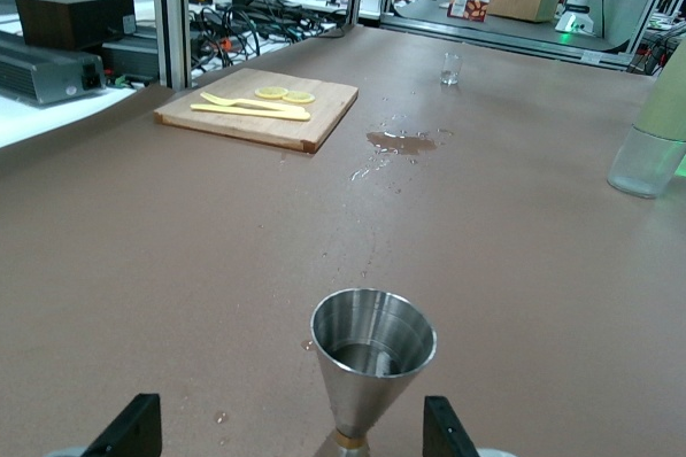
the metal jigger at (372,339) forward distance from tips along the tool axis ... 28mm
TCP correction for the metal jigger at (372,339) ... Right by 32mm, then up by 15mm
